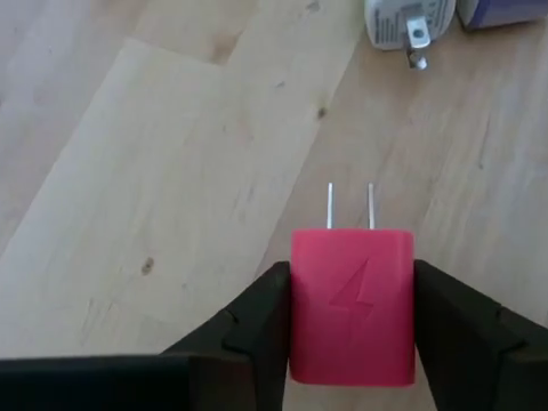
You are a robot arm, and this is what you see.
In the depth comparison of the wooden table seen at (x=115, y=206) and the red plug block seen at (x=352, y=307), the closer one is the red plug block.
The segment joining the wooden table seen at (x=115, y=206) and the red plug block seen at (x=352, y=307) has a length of ten centimetres.
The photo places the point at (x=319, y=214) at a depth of thirteen centimetres.
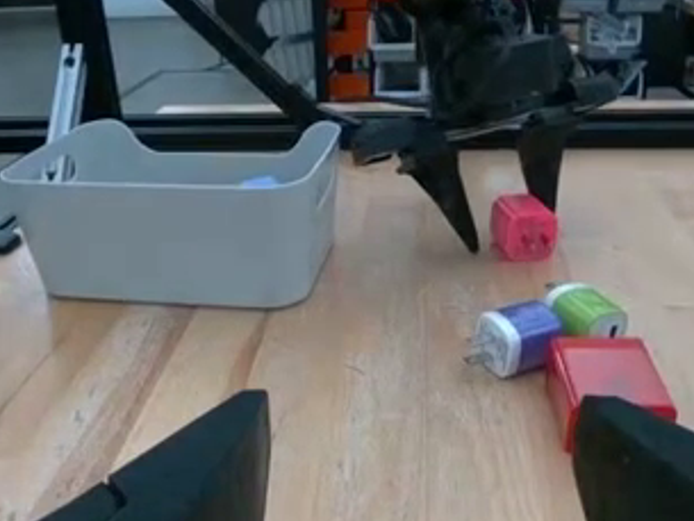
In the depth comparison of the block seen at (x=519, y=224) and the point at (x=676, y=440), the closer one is the point at (x=676, y=440).
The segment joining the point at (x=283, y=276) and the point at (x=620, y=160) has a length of forty-two centimetres.
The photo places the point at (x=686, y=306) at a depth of forty-five centimetres.
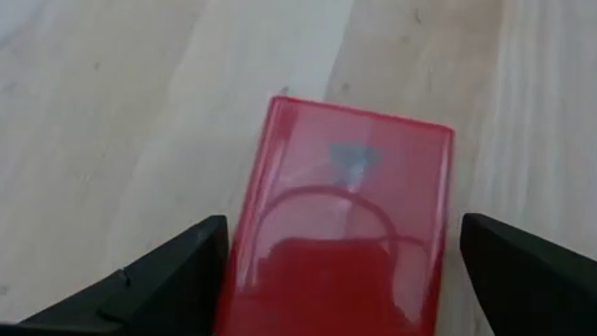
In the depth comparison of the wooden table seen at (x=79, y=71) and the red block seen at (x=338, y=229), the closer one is the red block.
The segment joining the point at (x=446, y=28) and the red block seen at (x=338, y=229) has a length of eight centimetres.
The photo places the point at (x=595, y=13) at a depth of thirteen centimetres.
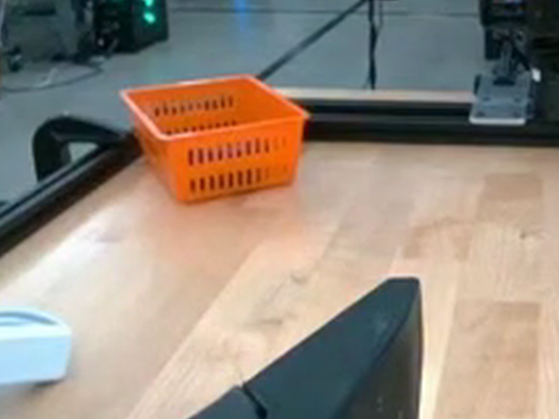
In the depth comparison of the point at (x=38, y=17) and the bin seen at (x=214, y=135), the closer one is the bin seen at (x=214, y=135).
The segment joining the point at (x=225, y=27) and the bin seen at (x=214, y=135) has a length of four hundred fifty-two centimetres.
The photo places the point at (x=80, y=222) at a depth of sixty-five centimetres.
